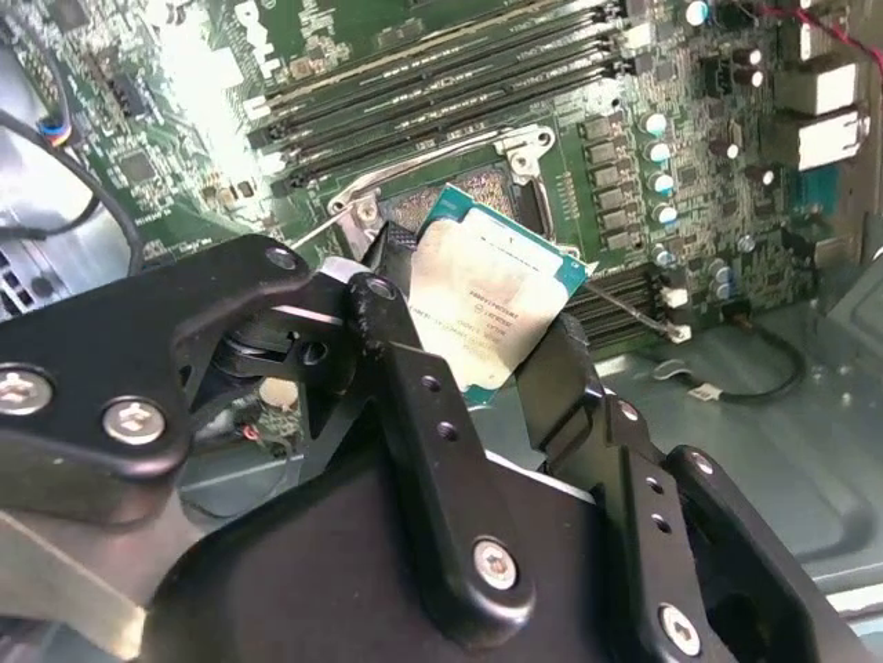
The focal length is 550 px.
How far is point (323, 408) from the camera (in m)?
0.11
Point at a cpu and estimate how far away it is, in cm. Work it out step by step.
Pixel: (494, 305)
Edge pixels: (415, 241), (538, 339)
Span in the image = sqrt((538 - 415)**2 + (339 - 241)**2) = 157 px
True span ~ 4.3 cm
Depth = focal length * true span / span in the image = 550 * 4.3 / 157 = 15.1 cm
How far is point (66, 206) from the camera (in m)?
0.25
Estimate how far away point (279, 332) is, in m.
0.10
